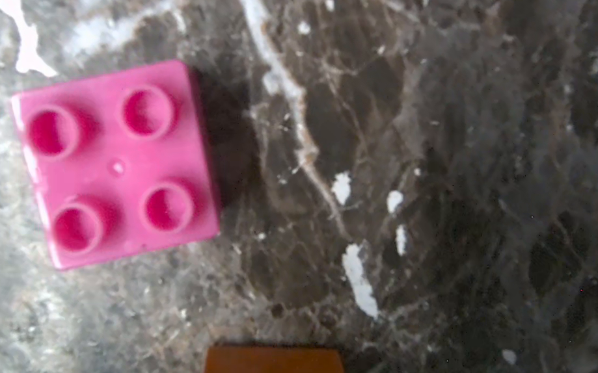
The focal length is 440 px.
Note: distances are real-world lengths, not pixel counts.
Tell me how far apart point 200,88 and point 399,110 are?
46 mm

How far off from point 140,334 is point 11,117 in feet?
0.180

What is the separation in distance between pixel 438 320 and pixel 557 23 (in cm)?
7.2

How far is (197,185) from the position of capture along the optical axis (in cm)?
8.1

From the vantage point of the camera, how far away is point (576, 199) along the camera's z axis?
0.375 feet

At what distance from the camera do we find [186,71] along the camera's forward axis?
0.078 meters

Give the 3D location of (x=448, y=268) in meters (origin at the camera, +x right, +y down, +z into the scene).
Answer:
(0.036, 0.019, 0.112)

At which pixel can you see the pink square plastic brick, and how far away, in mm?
(113,165), 78 mm

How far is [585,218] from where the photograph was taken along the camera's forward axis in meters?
0.115

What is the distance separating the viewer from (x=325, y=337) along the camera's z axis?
0.111m

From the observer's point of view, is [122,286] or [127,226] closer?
[127,226]

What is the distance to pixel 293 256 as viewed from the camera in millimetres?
106

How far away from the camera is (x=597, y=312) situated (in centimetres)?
12.1

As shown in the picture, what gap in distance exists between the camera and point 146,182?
79 millimetres

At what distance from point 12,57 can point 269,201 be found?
0.064m

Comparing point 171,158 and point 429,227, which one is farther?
point 429,227

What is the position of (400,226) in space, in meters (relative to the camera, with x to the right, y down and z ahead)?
(0.024, 0.009, 0.109)
